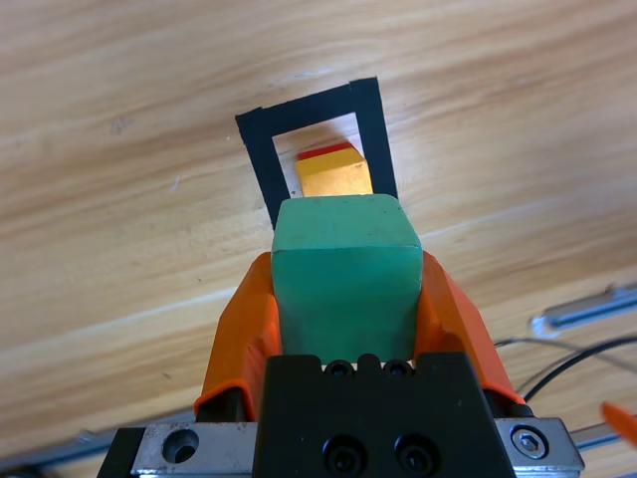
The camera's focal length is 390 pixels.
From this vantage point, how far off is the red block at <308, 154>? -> 28.9 cm, roughly.
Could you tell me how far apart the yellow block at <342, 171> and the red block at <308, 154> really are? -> 8.1 cm
